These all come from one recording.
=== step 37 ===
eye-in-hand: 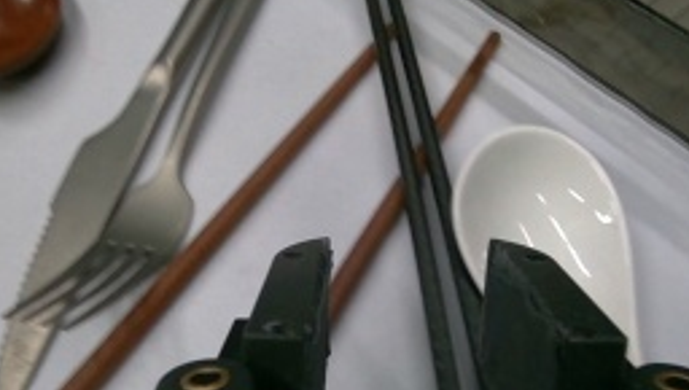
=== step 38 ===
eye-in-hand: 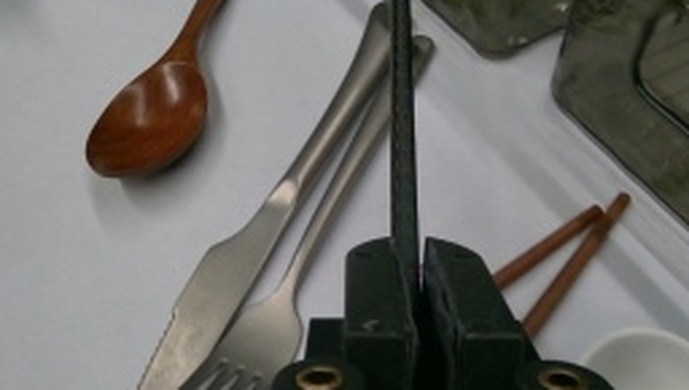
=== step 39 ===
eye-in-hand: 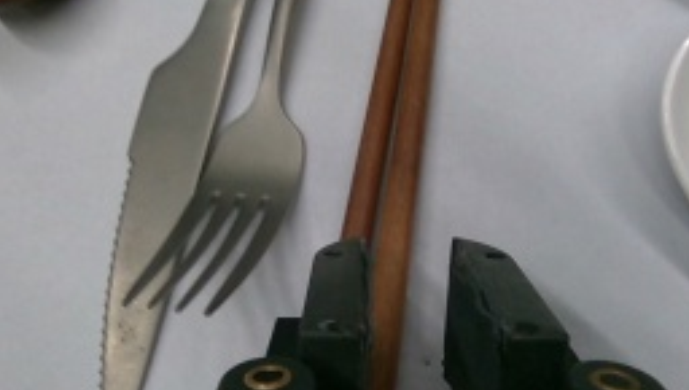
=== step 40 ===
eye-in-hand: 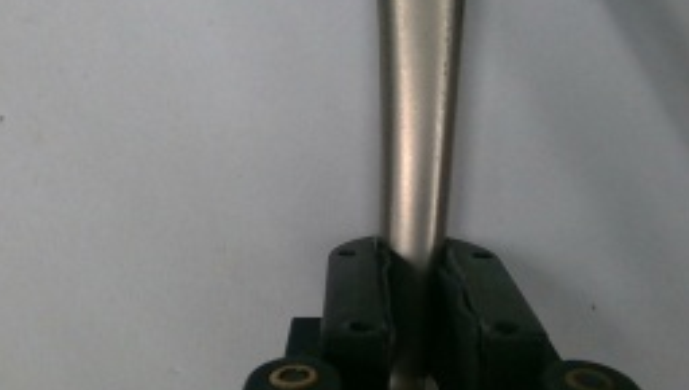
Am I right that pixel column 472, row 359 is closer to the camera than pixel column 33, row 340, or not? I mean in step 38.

yep

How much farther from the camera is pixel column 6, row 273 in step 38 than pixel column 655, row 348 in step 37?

2.5 in

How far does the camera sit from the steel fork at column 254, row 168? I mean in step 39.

approximately 5.4 in

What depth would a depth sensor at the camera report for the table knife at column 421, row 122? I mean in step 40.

approximately 3.5 in

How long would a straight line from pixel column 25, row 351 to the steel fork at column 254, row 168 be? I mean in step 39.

approximately 2.5 in

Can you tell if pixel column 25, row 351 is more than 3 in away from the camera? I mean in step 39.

yep

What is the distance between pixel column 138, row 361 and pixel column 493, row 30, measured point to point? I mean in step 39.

approximately 4.5 in

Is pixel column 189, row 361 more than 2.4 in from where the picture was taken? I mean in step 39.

yep

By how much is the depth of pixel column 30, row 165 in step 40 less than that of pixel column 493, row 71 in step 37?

3.5 in

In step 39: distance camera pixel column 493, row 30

approximately 5.9 in

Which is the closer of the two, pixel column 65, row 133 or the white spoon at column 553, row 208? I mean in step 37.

the white spoon at column 553, row 208

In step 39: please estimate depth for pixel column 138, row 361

approximately 4.8 in

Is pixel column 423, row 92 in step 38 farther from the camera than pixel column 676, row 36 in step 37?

yep

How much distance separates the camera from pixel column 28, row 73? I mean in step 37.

approximately 8.4 in

